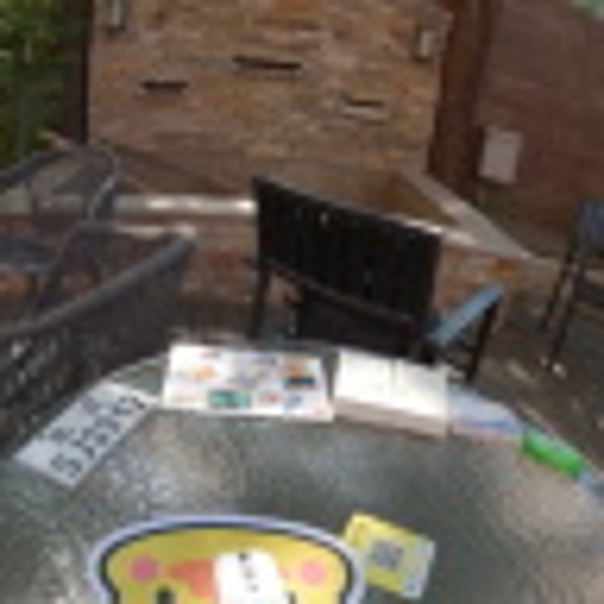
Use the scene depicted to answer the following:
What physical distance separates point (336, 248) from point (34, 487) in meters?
0.88

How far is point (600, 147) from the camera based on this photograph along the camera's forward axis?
175.40 inches

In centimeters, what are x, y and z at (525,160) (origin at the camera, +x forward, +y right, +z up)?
(451.4, 196.1, 136.3)

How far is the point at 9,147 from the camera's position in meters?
3.24

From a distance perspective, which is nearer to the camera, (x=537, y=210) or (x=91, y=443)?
(x=91, y=443)

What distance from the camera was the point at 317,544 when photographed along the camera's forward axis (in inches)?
18.80

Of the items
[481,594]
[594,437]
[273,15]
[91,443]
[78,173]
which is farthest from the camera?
[273,15]

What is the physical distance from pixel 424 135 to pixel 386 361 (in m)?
3.81

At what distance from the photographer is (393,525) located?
0.52 metres

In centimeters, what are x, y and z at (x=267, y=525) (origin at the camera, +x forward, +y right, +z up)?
(49.1, -3.1, -21.0)

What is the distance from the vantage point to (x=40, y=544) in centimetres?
42.1

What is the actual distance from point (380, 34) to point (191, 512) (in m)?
4.10

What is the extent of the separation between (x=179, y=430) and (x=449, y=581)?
33.7 centimetres

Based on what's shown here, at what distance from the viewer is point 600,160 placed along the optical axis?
4.51 meters

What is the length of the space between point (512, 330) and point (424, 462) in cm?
247.2

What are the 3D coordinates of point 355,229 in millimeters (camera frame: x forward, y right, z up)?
(1170, 114, 159)

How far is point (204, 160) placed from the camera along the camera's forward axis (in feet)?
13.15

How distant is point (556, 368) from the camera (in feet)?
8.44

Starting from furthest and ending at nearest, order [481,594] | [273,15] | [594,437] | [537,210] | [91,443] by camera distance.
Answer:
[537,210] → [273,15] → [594,437] → [91,443] → [481,594]

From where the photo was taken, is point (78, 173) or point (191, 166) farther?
point (191, 166)

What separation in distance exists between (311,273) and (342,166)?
309.0 centimetres

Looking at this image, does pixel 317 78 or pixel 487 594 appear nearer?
pixel 487 594

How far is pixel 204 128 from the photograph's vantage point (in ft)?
13.28
